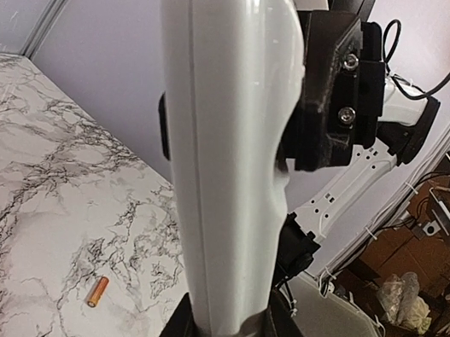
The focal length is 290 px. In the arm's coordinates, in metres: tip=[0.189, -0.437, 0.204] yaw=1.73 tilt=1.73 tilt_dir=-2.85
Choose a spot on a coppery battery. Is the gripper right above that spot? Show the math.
Coppery battery: at (97, 293)
Going straight down, the gripper lands: below the picture
Gap right in the picture ≈ -0.029 m
Gap up in the picture ≈ 0.138 m
Picture right, in the arm's axes = (cos(yaw), sin(yaw)) = (cos(1.73), sin(1.73)) = (-0.159, 0.987)
Picture up, in the arm's axes = (-sin(yaw), cos(yaw)) = (-0.987, -0.159)
Move = gap right * picture right + gap up * picture up = -0.029 * (-0.159, 0.987) + 0.138 * (-0.987, -0.159) = (-0.132, -0.051) m
Target = tip + move = (0.189, -0.437) + (-0.132, -0.051) = (0.057, -0.488) m
Length of the move = sqrt((-0.132)^2 + (-0.051)^2) = 0.142 m
Lined up (within 0.02 m)? 0.142 >= 0.02, so no
